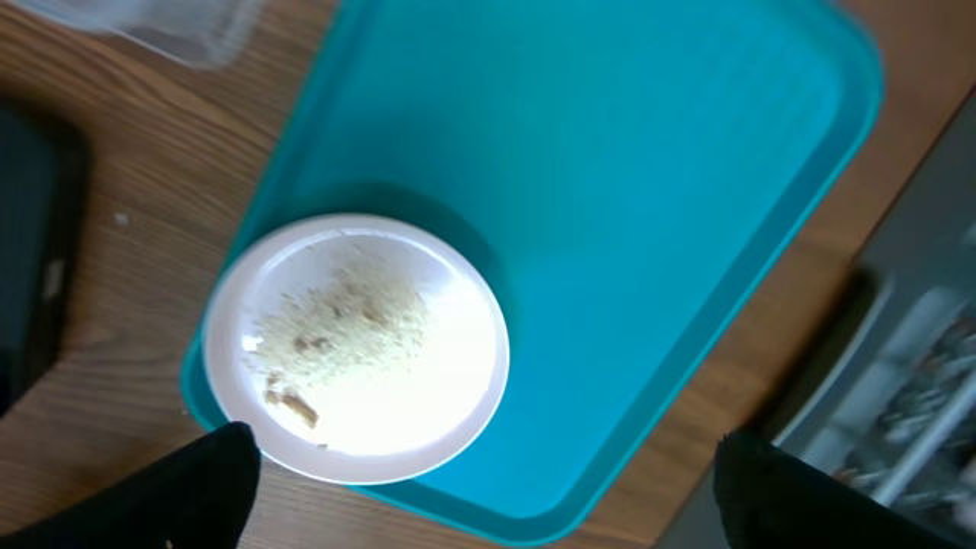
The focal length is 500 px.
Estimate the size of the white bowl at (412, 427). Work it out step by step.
Physical size: about 18.3 cm
Opposite edges: (205, 349), (508, 349)
Size in pixels = 508 - 205 = 303 px
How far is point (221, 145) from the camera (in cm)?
28.1
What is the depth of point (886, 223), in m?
0.343
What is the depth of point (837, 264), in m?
0.352
